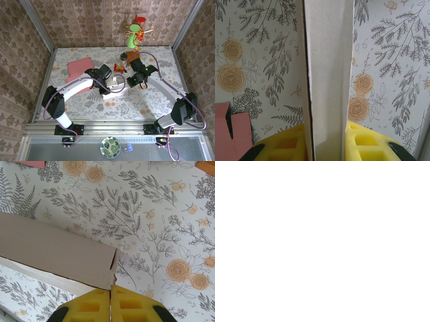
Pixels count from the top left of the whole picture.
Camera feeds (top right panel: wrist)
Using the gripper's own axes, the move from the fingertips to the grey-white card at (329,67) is 1 millimetre to the right, 51 millimetres up and 12 millimetres back.
